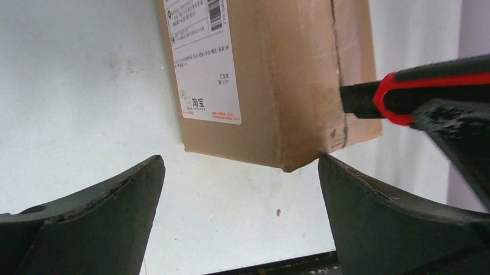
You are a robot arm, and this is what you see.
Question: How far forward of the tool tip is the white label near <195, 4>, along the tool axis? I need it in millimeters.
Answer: 70 mm

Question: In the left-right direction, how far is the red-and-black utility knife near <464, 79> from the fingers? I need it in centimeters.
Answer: Right: 9 cm

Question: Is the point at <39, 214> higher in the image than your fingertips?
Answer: No

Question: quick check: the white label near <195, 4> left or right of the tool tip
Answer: Left

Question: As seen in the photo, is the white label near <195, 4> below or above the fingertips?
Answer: Above

